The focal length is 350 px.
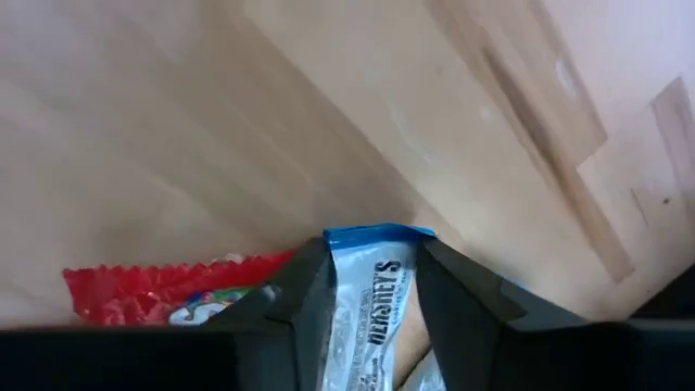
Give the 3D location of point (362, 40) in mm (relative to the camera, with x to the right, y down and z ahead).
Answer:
(4, -37, 86)

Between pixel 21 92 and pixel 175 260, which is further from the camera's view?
pixel 175 260

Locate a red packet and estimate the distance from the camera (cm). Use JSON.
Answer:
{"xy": [164, 293], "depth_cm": 8.4}

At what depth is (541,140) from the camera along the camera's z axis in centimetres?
11.0

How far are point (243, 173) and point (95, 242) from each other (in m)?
0.041

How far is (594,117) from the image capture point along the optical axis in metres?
0.112

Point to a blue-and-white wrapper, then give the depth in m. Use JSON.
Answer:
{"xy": [373, 299], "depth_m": 0.098}

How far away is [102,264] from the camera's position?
0.297ft

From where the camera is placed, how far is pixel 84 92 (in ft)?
0.248

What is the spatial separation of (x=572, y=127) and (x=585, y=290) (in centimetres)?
7.4

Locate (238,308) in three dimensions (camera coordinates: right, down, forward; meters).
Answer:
(-0.019, 0.020, 0.061)

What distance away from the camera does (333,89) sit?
0.290 ft

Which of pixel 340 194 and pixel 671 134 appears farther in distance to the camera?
pixel 671 134

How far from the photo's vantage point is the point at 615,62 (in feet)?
0.347

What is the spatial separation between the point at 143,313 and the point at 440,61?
96 millimetres

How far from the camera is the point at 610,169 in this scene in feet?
0.401

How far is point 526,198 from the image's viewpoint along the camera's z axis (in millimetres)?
117

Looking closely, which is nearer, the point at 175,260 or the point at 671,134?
the point at 175,260

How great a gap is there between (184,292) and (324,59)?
0.066 meters
